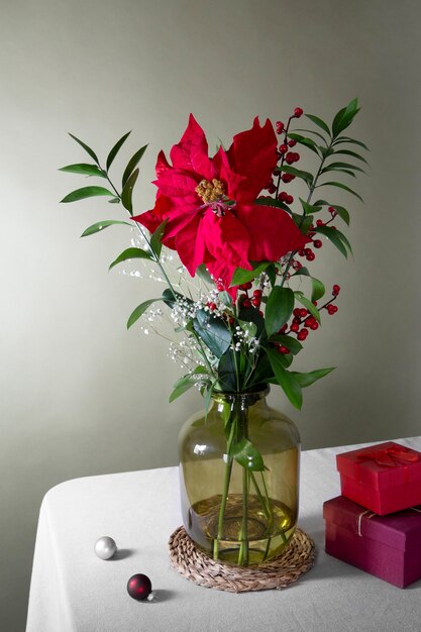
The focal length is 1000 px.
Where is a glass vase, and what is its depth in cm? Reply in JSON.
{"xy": [239, 479], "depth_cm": 131.3}
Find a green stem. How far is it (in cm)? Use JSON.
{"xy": [304, 213], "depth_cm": 128.6}
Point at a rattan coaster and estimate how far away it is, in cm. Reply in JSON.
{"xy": [240, 574], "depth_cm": 131.6}
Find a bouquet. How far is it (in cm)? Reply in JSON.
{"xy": [238, 265], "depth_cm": 120.7}
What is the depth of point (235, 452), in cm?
128.2
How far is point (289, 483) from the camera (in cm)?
133.3
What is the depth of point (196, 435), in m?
1.326
